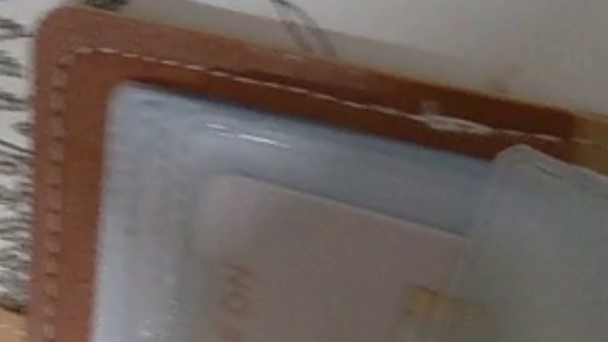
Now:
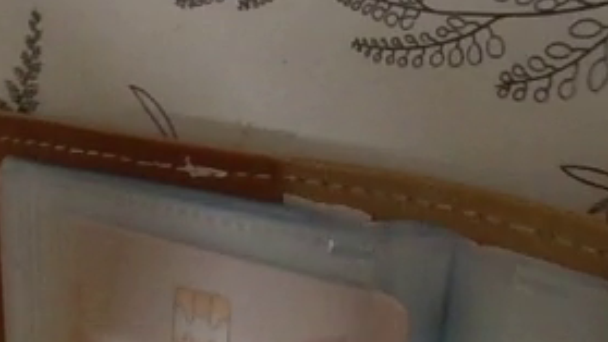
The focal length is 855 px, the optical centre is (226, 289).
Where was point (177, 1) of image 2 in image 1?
out of view
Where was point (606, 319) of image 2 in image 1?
out of view
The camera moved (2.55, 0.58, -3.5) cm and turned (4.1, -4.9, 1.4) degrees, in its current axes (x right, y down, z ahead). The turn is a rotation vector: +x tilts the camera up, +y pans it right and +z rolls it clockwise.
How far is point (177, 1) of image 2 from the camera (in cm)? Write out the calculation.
Same point in image 1: out of view, so can't triangulate
Estimated depth ≈ 11.5 cm
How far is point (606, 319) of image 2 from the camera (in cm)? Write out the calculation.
Same point in image 1: out of view, so can't triangulate
Estimated depth ≈ 9.9 cm
